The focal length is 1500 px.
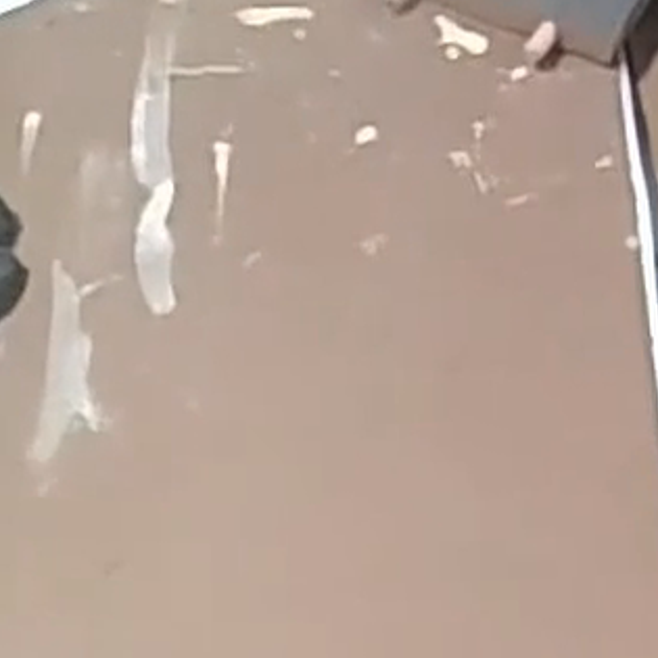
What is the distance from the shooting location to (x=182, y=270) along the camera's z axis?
1.849 ft

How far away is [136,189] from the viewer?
58.8 centimetres

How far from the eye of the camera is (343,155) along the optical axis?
59.3cm

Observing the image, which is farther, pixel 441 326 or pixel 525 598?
pixel 441 326

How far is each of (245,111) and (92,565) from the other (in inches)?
8.16

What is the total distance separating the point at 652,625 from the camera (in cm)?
48.1

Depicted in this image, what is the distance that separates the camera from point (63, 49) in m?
0.631

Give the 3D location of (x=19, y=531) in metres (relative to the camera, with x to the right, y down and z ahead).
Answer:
(-0.105, 0.069, 0.501)

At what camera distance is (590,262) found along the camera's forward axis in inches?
22.16

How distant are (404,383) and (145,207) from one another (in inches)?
4.90

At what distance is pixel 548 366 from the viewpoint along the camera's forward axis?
54.2 centimetres

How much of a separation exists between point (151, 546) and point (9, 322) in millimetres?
109

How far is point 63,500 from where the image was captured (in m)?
0.507

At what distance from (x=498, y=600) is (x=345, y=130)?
0.671 ft

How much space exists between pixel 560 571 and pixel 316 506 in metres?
0.085

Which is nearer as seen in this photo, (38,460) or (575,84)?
(38,460)

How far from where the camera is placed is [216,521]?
1.660 ft

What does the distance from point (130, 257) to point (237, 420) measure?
0.272 feet

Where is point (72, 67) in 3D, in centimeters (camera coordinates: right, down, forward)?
(-10.6, -10.8, 62.4)

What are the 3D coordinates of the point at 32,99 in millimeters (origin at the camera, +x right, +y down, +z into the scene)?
(-121, -94, 615)

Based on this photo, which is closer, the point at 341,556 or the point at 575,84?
the point at 341,556
